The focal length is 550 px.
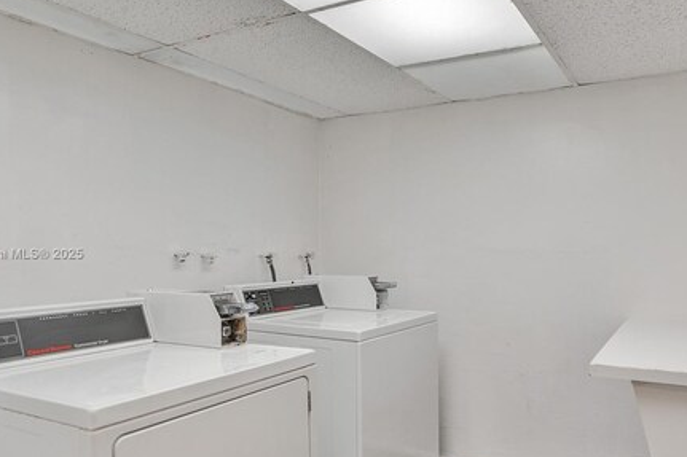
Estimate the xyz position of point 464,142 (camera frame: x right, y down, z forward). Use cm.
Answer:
(69, -48, 310)

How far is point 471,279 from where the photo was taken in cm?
305

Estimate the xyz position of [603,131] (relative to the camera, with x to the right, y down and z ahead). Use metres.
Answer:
(1.31, -0.49, 2.70)

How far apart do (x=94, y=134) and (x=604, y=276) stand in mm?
2403

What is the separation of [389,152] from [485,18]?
1.41 metres

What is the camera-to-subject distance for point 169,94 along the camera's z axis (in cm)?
264

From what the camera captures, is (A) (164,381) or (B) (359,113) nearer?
(A) (164,381)

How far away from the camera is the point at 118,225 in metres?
2.38

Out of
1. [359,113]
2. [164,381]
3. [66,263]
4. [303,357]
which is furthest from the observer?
[359,113]

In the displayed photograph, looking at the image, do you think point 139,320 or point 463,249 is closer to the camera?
point 139,320

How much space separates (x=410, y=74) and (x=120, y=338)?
169 centimetres

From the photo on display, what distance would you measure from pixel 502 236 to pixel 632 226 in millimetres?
650

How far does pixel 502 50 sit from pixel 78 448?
205 cm

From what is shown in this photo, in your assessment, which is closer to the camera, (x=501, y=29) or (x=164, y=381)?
(x=164, y=381)

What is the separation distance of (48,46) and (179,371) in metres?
1.39

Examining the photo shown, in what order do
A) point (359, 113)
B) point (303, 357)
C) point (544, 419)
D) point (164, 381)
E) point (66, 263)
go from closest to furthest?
point (164, 381) < point (303, 357) < point (66, 263) < point (544, 419) < point (359, 113)

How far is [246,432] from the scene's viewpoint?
5.25ft

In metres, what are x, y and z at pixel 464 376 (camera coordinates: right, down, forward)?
(0.69, 0.84, 3.04)

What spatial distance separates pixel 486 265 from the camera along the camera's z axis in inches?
118

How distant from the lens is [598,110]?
8.92 feet

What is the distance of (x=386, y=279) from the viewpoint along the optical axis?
3345 mm

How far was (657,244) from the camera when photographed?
8.33 ft

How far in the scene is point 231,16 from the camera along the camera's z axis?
2042 millimetres
